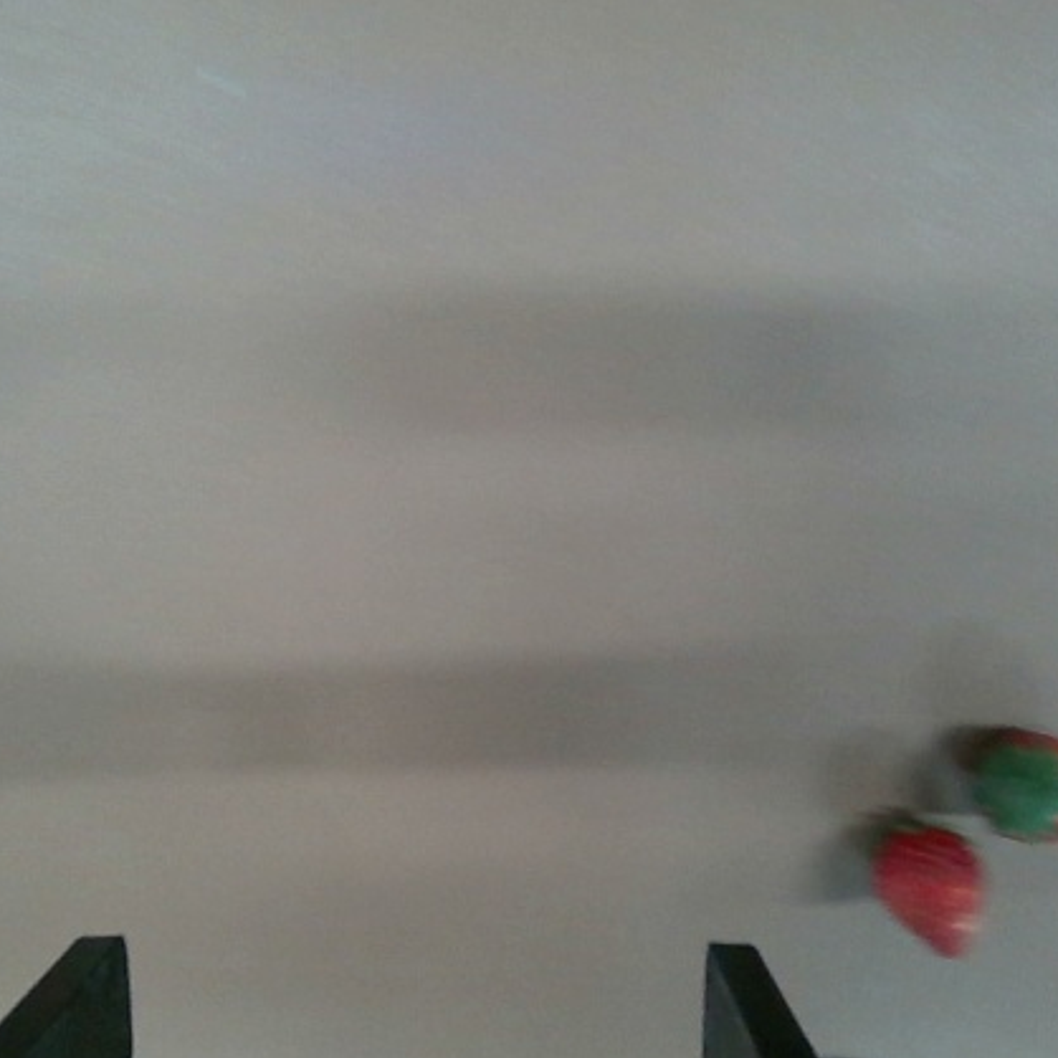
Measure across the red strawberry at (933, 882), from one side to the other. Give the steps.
True size ≈ 3.1 cm
Edge pixels: (901, 923), (968, 840)
Apparent size = √((968 − 901)² + (923 − 840)²) = 107 px
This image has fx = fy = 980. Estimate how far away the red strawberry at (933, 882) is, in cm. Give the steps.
Depth = focal length × true size / apparent size = 980 × 3.1 / 107 = 28.4 cm
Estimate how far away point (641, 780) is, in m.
0.281
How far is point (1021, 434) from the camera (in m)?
0.253
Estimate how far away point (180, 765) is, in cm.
26.6
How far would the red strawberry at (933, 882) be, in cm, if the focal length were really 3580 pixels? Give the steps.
Depth = focal length × true size / apparent size = 3580 × 3.1 / 107 = 103.7 cm
